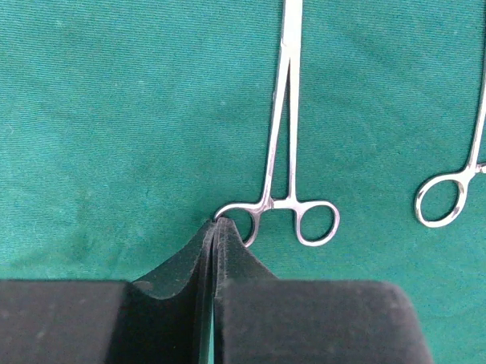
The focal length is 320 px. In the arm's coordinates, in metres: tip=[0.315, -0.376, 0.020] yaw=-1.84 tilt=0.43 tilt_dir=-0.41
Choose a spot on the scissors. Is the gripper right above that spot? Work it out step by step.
Scissors: at (292, 12)
Where the gripper would land: (217, 226)
Error right in the picture ≈ 0.028 m
Error up in the picture ≈ 0.089 m
Picture right, in the arm's axes = (cos(yaw), sin(yaw)) = (cos(-1.84), sin(-1.84)) = (-0.266, -0.964)
Picture up, in the arm's axes = (-sin(yaw), cos(yaw)) = (0.964, -0.266)
Move = error right × picture right + error up × picture up = 0.028 × (-0.266, -0.964) + 0.089 × (0.964, -0.266) = (0.078, -0.051) m
Goal = tip + move = (0.315, -0.376) + (0.078, -0.051) = (0.393, -0.427) m
Distance to move = √(0.078² + (-0.051)²) = 0.093 m
Lined up (within 0.02 m)? 0.093 ≥ 0.02, so no
